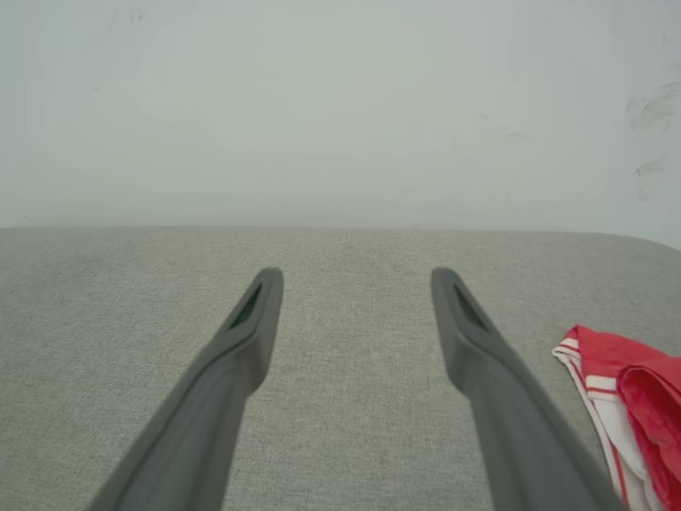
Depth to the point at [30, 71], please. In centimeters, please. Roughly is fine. 60 cm
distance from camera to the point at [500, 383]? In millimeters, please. 72 mm
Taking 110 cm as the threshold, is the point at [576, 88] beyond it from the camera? no
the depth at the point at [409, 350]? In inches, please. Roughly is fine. 11 in
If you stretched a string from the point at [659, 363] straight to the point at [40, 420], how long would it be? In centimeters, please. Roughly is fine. 41 cm
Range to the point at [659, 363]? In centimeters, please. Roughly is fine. 22 cm
